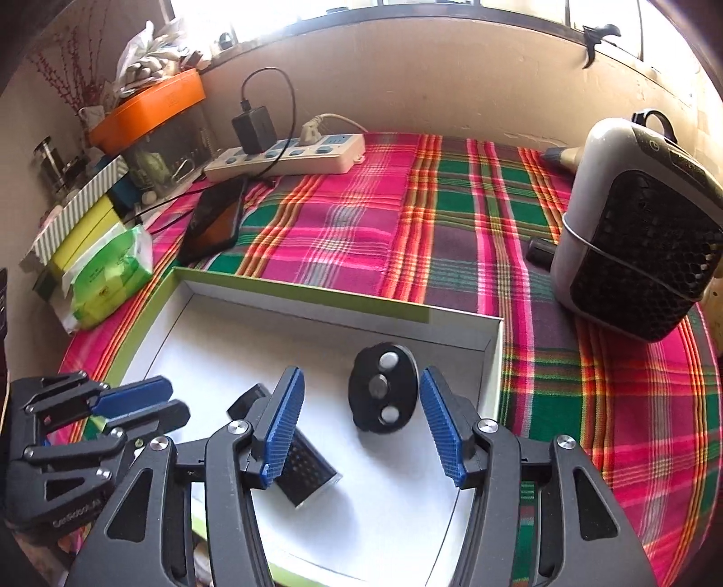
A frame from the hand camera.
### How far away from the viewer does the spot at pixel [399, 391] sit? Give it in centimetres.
roughly 12.5 cm

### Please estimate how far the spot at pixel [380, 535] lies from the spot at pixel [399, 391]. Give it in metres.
roughly 0.077 m

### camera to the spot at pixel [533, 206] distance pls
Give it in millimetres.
roughly 227 mm

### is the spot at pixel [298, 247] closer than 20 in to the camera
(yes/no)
yes

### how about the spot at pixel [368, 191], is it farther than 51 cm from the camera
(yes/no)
no

